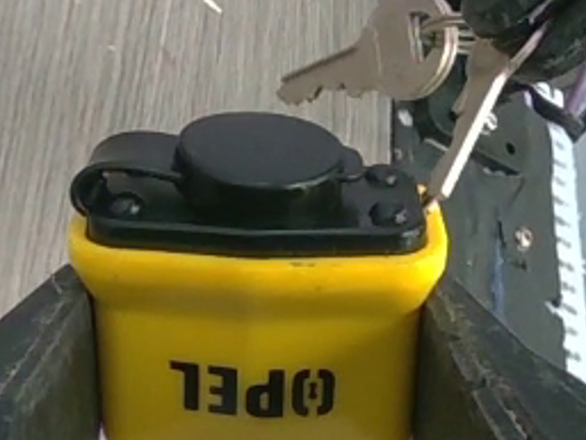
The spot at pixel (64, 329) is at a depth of 4.6 inches.
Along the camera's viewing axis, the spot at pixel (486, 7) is 5.5 inches out.
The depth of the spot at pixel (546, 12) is 5.3 inches.
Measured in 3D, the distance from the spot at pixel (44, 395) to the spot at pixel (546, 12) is 3.3 inches.
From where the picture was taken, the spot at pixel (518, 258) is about 17.5 inches away.
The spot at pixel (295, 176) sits 4.9 inches from the camera.
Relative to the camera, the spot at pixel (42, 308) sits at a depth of 4.8 inches.
